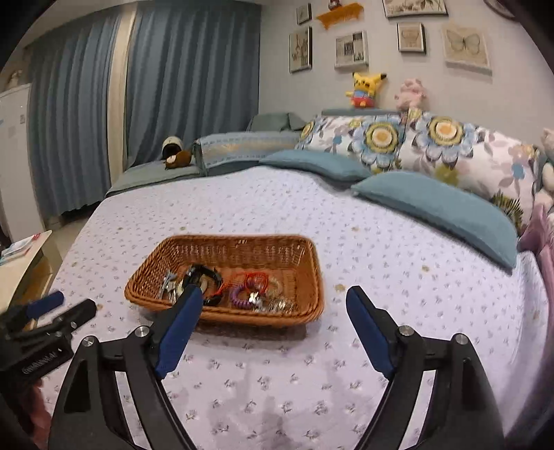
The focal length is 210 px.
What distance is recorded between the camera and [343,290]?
1.149 feet

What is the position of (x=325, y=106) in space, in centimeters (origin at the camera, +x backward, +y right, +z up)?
(-147.4, 39.2, 100.1)

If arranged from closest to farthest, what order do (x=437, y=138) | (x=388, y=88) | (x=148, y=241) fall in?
(x=148, y=241) < (x=437, y=138) < (x=388, y=88)

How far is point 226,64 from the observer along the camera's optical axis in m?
1.902

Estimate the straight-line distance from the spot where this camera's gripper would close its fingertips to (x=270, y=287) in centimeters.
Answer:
22.7

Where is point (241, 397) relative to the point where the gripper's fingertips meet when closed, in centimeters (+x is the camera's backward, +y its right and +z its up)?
(-5.3, -4.1, -15.0)

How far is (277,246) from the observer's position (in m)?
0.395

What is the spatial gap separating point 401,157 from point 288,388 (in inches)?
35.44

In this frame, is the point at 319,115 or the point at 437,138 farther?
the point at 319,115

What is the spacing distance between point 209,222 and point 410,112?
3.322 feet

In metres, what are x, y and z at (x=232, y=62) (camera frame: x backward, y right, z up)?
(-1.918, -0.535, 2.007)

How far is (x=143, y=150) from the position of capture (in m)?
1.849

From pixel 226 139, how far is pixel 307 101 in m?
0.921

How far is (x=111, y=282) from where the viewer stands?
33.7 centimetres

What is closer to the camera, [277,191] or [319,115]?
[277,191]

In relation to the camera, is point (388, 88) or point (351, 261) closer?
point (351, 261)

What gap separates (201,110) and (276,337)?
2449mm

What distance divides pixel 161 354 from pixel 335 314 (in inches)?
11.15

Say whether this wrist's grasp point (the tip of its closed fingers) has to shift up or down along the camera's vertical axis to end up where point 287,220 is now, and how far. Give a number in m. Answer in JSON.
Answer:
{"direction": "up", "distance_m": 0.068}

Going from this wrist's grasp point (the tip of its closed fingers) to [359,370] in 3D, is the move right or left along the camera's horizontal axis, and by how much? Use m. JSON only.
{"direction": "right", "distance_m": 0.101}

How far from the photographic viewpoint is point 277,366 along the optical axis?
0.735 feet

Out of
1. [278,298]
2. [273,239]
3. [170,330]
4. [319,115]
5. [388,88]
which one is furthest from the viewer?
[319,115]

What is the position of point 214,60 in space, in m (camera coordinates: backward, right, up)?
(-1.795, -0.720, 1.961)

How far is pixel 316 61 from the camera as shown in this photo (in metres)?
1.376

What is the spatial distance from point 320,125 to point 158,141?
5.496 ft

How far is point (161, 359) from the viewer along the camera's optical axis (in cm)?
6.2

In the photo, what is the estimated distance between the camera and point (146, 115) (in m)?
1.657
